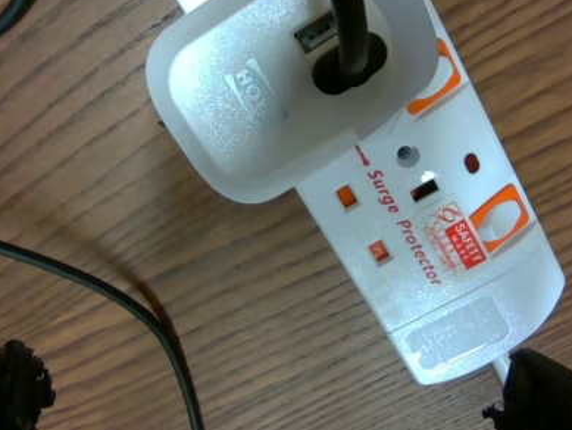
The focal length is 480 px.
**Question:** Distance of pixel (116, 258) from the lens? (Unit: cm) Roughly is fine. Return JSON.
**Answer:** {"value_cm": 19}

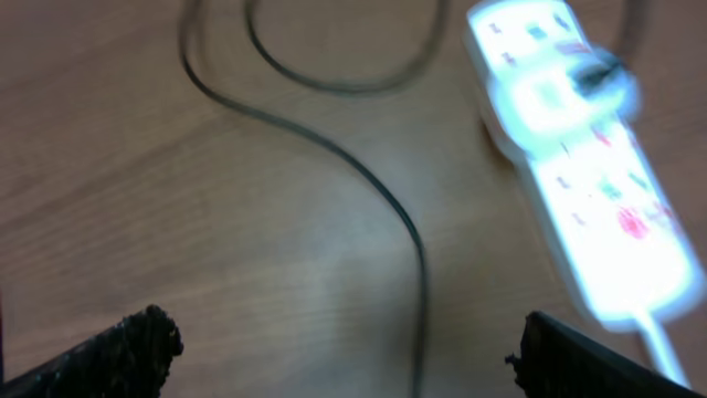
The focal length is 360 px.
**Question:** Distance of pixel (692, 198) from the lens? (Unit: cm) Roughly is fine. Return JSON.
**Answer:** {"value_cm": 22}

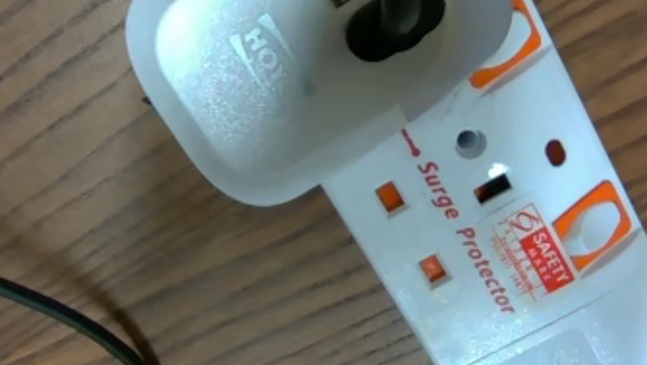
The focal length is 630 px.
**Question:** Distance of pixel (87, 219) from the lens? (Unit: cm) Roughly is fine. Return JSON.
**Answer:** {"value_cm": 18}

